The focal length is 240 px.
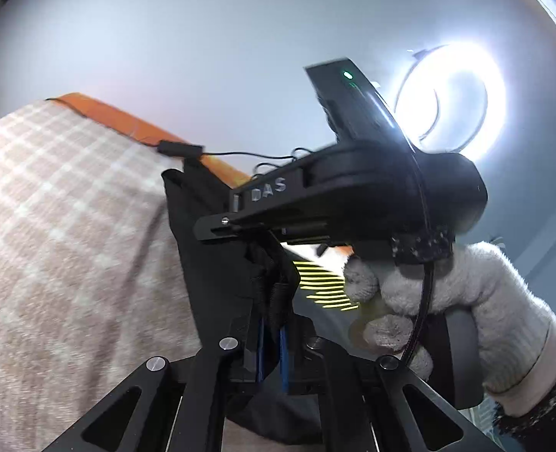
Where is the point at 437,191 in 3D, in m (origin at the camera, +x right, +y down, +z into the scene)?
(0.068, -0.015, 0.084)

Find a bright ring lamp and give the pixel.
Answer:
(453,96)

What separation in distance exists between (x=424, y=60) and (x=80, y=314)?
500 millimetres

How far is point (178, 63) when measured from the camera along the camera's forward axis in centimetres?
26.4

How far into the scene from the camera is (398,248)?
96mm

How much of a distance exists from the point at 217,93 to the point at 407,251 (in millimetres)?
330

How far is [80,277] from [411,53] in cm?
48.9

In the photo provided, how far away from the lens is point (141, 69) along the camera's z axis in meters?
0.256

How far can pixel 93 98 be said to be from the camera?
26.4cm

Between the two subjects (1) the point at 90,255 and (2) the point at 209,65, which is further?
(2) the point at 209,65

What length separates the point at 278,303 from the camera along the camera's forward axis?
10.1 centimetres

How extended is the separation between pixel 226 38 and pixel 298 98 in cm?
14.4

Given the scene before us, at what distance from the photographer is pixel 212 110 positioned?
319 mm

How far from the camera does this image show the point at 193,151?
0.325 m

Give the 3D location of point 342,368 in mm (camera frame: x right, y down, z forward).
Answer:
(21, 44, 63)

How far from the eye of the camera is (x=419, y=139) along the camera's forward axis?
34.2 centimetres

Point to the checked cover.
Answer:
(54, 219)

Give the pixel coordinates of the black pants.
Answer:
(211, 275)

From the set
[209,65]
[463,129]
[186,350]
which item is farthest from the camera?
[463,129]

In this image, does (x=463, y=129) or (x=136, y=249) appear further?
(x=463, y=129)
